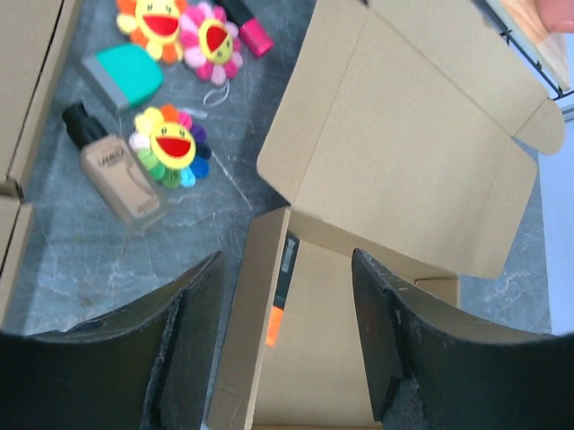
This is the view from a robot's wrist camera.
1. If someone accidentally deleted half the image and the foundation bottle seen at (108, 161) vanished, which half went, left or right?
left
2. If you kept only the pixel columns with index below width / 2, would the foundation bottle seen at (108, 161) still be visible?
yes
